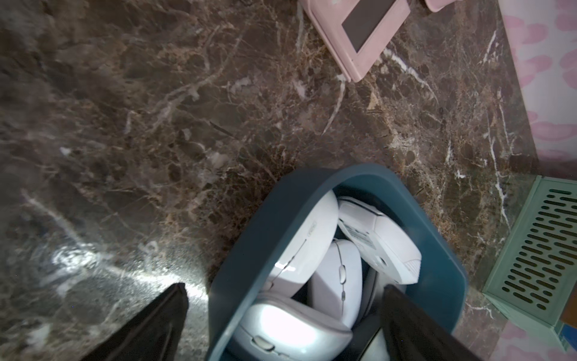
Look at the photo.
(1) How far should the end effector advance along its axis to be level with the white mouse at (335,285)? Reply in plain English.
Solution: Close to 4.2 cm.
(2) gripper to the white mouse at (335,285): go left or go right? Reply in plain English.
Solution: Right, no doubt.
